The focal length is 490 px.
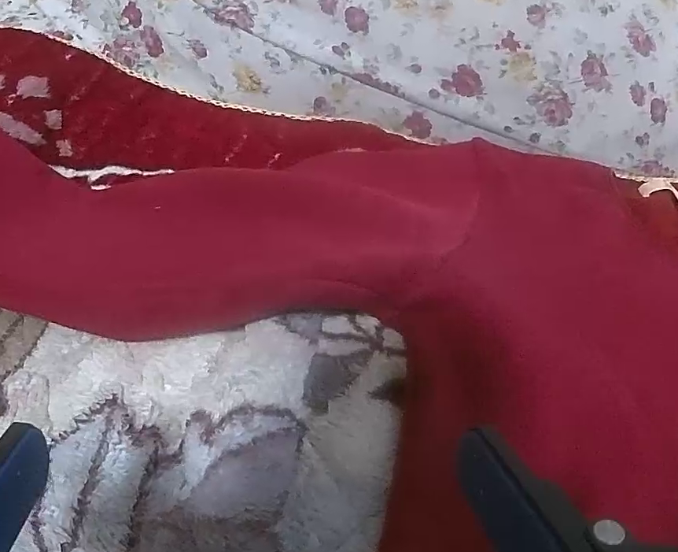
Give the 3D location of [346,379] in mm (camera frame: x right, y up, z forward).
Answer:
(3, -40, 186)

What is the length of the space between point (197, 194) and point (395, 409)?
156mm

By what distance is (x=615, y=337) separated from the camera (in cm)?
19.4

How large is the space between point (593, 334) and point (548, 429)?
58mm

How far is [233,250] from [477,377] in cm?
12.1

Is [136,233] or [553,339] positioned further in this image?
[136,233]

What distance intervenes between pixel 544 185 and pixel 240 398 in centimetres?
23.0

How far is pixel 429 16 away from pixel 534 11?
0.284ft

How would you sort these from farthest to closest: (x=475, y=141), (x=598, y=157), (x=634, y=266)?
(x=598, y=157) → (x=475, y=141) → (x=634, y=266)

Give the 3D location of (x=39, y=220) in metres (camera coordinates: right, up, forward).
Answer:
(-0.167, 0.033, 0.234)

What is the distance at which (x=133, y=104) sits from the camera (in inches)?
13.06

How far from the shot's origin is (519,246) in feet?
0.755

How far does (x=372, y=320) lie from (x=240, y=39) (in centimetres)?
26.5

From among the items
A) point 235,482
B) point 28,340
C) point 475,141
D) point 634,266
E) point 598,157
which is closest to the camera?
point 235,482

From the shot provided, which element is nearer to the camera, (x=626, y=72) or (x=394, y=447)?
(x=394, y=447)

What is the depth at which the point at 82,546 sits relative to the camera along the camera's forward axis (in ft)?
0.427

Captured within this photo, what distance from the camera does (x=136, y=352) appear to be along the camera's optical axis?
199 mm

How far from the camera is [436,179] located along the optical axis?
27.4cm

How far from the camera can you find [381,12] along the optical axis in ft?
1.088

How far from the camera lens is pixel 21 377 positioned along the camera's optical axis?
187 millimetres

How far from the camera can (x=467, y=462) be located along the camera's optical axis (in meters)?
0.107

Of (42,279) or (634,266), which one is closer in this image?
(42,279)

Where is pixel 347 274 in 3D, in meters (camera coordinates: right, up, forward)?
(0.003, 0.001, 0.200)
